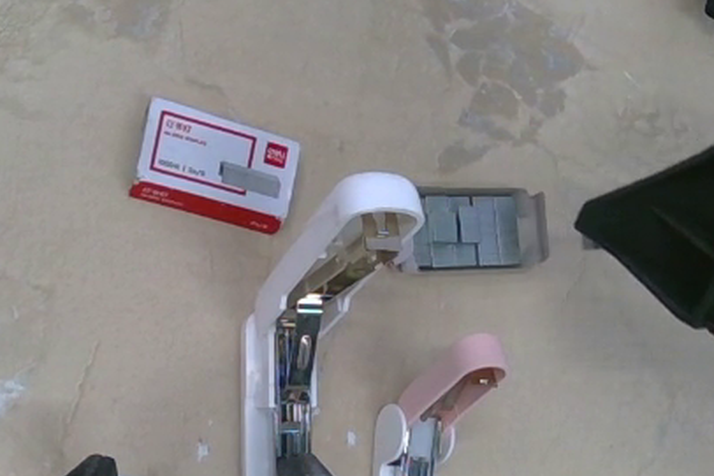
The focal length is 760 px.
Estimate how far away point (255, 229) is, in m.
0.341
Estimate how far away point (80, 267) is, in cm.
31.8
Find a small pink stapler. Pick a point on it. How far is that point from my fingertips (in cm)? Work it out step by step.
Where the fingertips would meet: pixel (205, 472), depth ≈ 14.8 cm
Small pink stapler: pixel (417, 424), depth ≈ 33.7 cm
Ahead = object depth − fingertip depth = 33.7 − 14.8 = 18.9 cm
Right of the fingertips ≈ 8.4 cm
Down from the fingertips ≈ 1.1 cm
Distance = √(ahead² + right² + down²) = √(18.9² + 8.4² + 1.1²) = 20.7 cm
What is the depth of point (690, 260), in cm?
26.1
